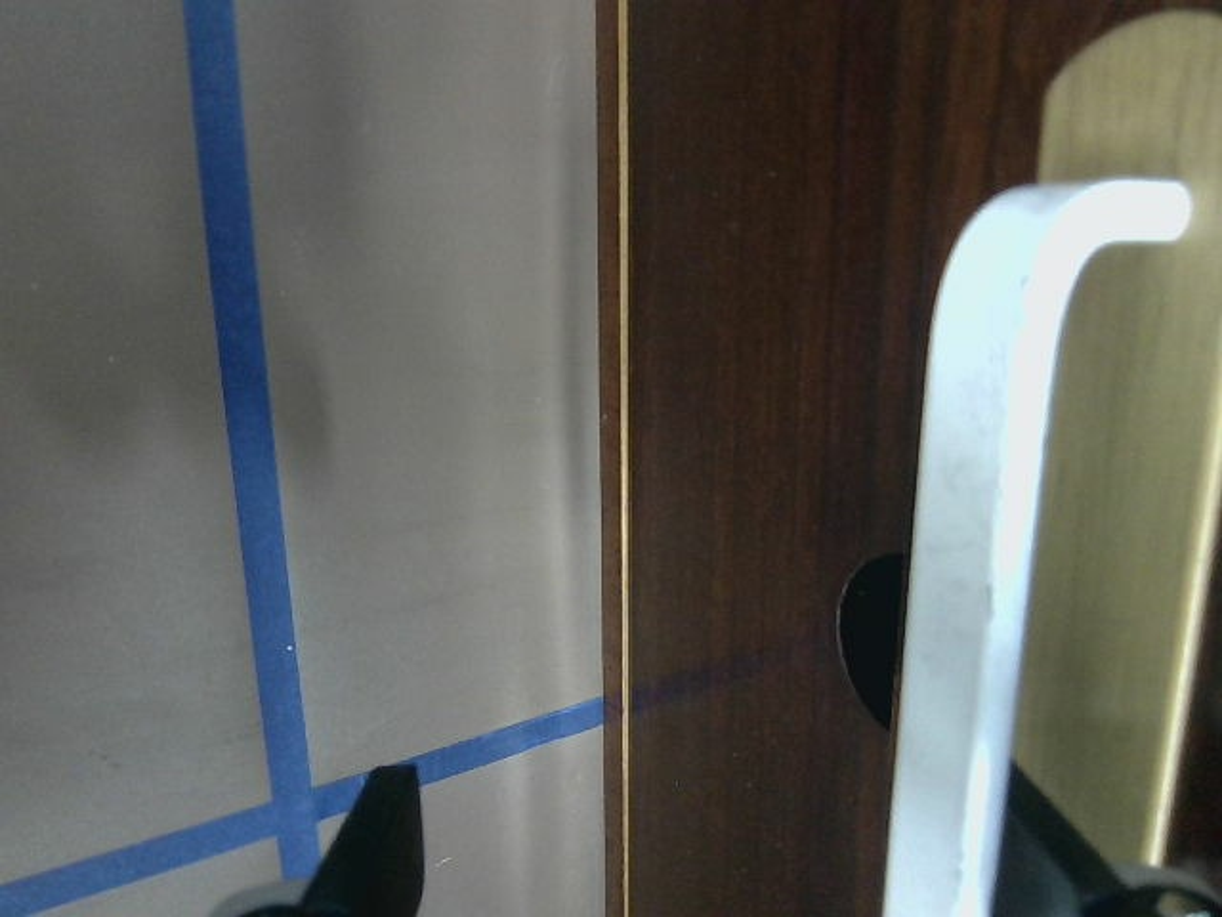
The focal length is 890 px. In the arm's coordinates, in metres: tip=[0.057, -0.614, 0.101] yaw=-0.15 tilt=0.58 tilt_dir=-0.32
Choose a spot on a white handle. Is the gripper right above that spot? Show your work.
White handle: pixel (1020, 256)
Spot straight below the gripper: (457, 608)
Gap right in the image ≈ 0.009 m
Gap up in the image ≈ 0.090 m
Image right, in the arm's axes = (cos(yaw), sin(yaw)) = (cos(-0.15), sin(-0.15)) = (0.989, -0.149)
Image up, in the arm's axes = (-sin(yaw), cos(yaw)) = (0.149, 0.989)
Move = gap right × image right + gap up × image up = 0.009 × (0.989, -0.149) + 0.090 × (0.149, 0.989) = (0.022, 0.088) m
New position = tip + move = (0.057, -0.614) + (0.022, 0.088) = (0.079, -0.526) m
Distance to move = √(0.022² + 0.088²) = 0.091 m
Lined up (within 0.02 m)? 0.091 ≥ 0.02, so no
